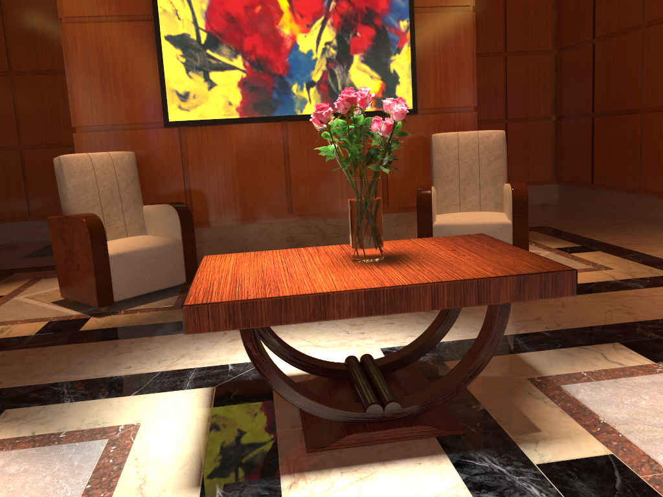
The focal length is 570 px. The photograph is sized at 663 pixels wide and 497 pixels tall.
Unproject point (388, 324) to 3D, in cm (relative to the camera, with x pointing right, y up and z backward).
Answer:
(30, -51, -297)

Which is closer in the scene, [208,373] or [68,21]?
[208,373]

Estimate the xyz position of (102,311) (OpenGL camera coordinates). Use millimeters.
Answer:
(-1391, -523, -3487)

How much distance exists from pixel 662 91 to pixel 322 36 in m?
3.25

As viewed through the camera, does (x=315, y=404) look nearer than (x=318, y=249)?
Yes

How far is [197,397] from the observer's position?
2.24m

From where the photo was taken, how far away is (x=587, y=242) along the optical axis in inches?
187

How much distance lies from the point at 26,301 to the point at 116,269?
857 millimetres

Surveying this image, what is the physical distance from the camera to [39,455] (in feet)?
6.11

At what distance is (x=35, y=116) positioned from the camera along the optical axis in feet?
20.8

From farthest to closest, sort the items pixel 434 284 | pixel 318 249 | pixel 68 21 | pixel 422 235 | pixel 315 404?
pixel 68 21 > pixel 422 235 > pixel 318 249 > pixel 315 404 > pixel 434 284

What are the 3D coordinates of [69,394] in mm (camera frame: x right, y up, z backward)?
(-1063, -686, -2329)

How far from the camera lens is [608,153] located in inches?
243

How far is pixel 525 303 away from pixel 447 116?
80.5 inches

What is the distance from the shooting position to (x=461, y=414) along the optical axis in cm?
198

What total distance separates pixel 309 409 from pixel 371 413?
203 millimetres

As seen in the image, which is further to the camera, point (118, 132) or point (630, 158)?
point (630, 158)

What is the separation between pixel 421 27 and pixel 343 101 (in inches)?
123

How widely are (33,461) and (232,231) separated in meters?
2.93

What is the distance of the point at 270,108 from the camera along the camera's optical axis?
4473mm

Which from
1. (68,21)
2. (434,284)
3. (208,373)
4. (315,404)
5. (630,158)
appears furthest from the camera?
(630,158)

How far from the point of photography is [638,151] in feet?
18.7

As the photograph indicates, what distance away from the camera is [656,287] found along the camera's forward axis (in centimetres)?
336
